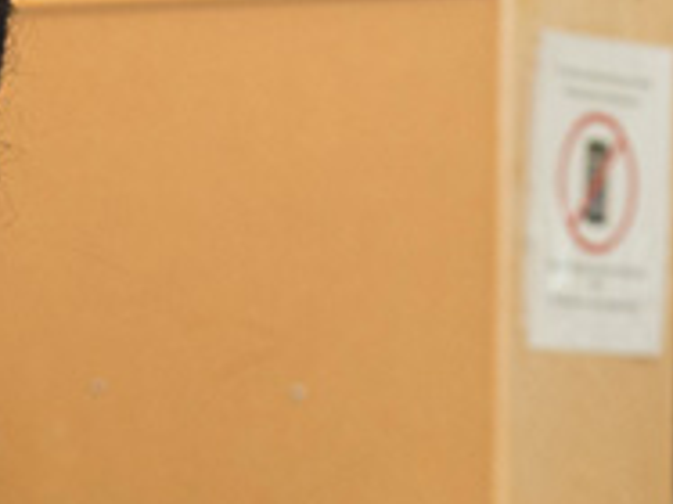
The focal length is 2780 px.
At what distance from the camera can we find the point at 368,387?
3474 millimetres

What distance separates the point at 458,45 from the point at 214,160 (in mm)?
403

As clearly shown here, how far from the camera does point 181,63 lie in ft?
12.0

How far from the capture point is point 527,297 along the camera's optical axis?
3.35 metres

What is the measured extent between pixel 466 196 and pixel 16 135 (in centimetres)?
69

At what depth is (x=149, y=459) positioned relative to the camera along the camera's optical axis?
3.66 metres

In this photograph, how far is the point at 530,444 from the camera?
3351mm

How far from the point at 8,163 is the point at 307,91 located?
44cm

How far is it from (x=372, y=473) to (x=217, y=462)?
0.24 m

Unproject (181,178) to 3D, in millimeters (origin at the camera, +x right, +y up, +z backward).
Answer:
(-204, 97, -3659)

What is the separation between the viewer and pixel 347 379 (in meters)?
3.50

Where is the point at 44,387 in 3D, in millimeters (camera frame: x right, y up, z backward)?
(-394, -183, -3753)

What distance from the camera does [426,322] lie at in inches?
135

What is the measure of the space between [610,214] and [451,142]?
0.71ft

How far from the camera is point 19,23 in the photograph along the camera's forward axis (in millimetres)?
3759

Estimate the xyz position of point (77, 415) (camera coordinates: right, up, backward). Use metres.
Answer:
(-0.35, -0.22, -3.72)

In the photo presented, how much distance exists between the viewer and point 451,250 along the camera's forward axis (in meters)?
3.42

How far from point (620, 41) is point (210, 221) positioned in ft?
1.91
